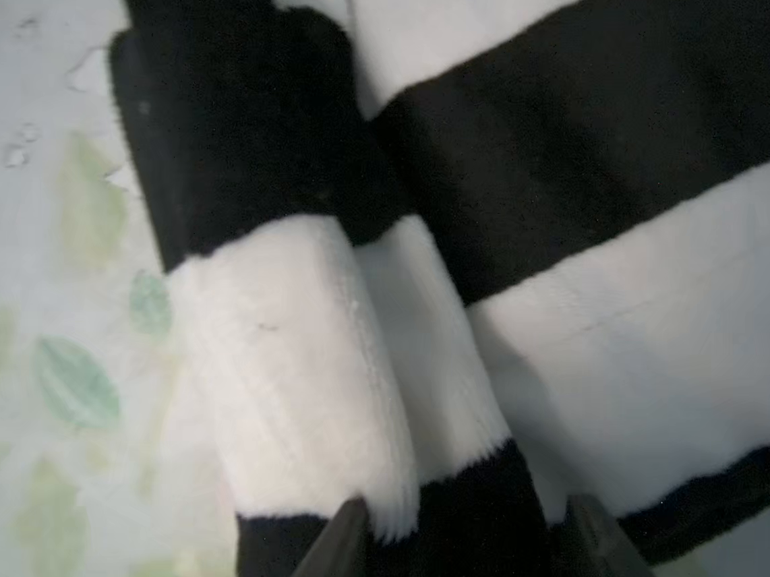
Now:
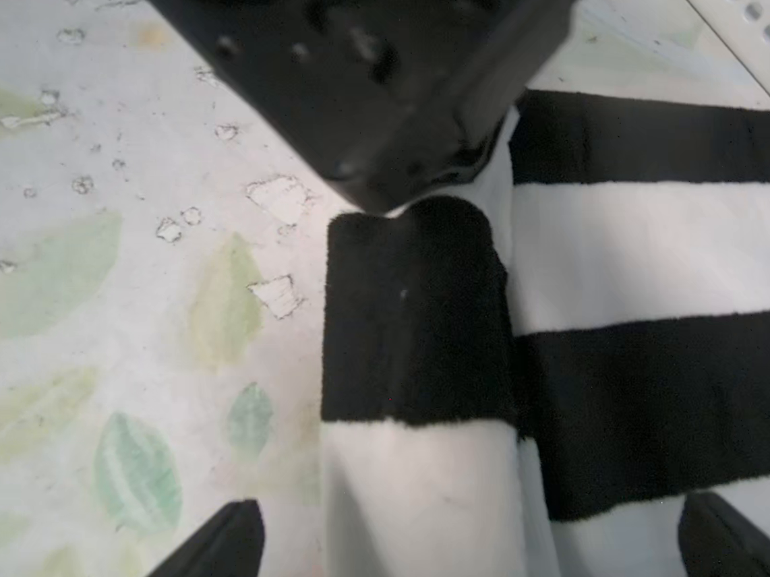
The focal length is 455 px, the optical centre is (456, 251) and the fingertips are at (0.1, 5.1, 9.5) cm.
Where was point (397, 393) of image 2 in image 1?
[184, 225]
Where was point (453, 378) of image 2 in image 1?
[220, 185]
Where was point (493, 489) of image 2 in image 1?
[309, 297]
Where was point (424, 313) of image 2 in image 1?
[169, 117]
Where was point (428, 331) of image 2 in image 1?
[179, 138]
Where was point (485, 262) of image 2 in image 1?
[222, 19]
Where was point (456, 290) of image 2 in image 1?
[188, 71]
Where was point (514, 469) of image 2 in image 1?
[337, 265]
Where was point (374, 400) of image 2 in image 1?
[174, 242]
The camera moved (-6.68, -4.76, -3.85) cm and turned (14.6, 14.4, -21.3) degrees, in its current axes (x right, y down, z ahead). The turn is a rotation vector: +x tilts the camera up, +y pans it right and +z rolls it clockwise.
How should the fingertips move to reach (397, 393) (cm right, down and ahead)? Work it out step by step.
Match in image 1: (184, 225)
Lens distortion: small
Without the rotation = (184, 225) rotated by (-14.6, -14.4, 21.3) degrees = (18, 205)
Disparity in x = 18 − 397 = -379 px
Pixels from centre = 18 − 456 = -438 px
Depth = (focal length × move right − pixels from centre × move ahead) / disparity = (455 × (-6.68) − (-438) × (-3.85)) / (-379) = (-3039.4 − 1686.3) / (-379) = -4725.7 / (-379) = 12.5 cm
Right of the camera ≈ -1.6 cm
Down from the camera ≈ 3.6 cm
From the fingertips = (right, down, depth) − fingertips = (-1.6, 3.6, 12.5) − (0.1, 5.1, 9.5) = (-1.7, -1.5, 3.0) cm
Is that point where the fingertips would close? no
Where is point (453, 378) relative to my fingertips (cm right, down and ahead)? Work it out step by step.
Match in image 1: (220, 185)
Lens distortion: small
Without the rotation = (220, 185) rotated by (-14.6, -14.4, 21.3) degrees = (90, 182)
Disparity in x = 90 − 453 = -363 px
Pixels from centre = 90 − 456 = -366 px
Depth = (focal length × move right − pixels from centre × move ahead) / disparity = (455 × (-6.68) − (-366) × (-3.85)) / (-363) = (-3039.4 − 1409.1) / (-363) = -4448.5 / (-363) = 12.3 cm
Right of the camera ≈ -0.1 cm
Down from the camera ≈ 3.2 cm
From the fingertips = (right, down, depth) − fingertips = (-0.1, 3.2, 12.3) − (0.1, 5.1, 9.5) = (-0.2, -1.9, 2.8) cm
Is that point where the fingertips would close? no
